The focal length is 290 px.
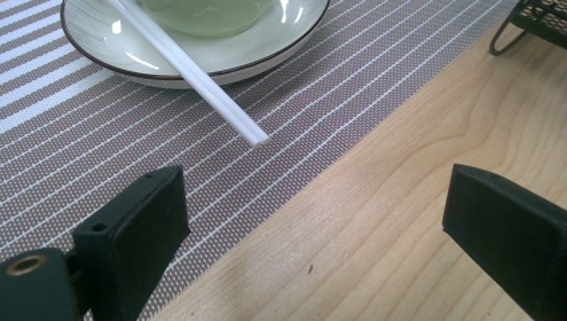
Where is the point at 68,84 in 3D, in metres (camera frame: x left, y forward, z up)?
(0.148, 0.197, 0.052)

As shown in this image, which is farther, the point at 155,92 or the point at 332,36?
the point at 332,36

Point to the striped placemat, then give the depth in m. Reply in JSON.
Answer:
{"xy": [82, 153], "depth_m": 0.170}

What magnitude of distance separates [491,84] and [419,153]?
7.9 centimetres

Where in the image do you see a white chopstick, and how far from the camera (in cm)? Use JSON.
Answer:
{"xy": [194, 75], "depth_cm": 15.1}

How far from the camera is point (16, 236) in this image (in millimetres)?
146

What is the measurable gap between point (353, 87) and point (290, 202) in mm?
90

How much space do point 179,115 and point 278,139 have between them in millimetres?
65

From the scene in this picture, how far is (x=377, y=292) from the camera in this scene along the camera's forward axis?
130 millimetres

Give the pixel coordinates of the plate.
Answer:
(281, 40)

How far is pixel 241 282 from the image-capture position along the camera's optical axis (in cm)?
13.3

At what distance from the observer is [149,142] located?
6.78 inches

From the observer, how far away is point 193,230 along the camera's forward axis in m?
0.146

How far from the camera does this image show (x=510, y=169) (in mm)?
159

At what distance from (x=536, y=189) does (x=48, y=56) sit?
0.325 m

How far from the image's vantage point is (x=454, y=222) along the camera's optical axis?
0.288ft

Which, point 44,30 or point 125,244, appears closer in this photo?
point 125,244

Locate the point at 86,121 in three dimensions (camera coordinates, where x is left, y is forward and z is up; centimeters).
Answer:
(12.5, 18.1, 2.5)

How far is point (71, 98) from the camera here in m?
0.191
